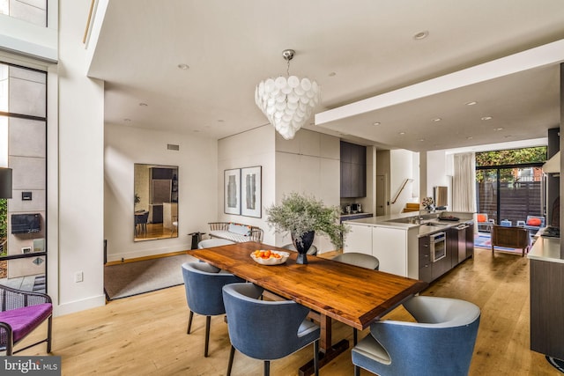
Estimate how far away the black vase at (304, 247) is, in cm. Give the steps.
Edge pixels: (303, 232), (303, 264)
Physical size ~ 28.9 cm
Size in the image = 264 - 232 = 32 px
Focal length ~ 260 px
Depth = focal length * physical size / size in the image = 260 * 28.9 / 32 = 234.8 cm
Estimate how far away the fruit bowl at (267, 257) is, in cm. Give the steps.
Edge pixels: (250, 256), (289, 256)
Physical size ~ 35.3 cm
Size in the image = 289 - 250 = 39 px
Depth = focal length * physical size / size in the image = 260 * 35.3 / 39 = 235.3 cm
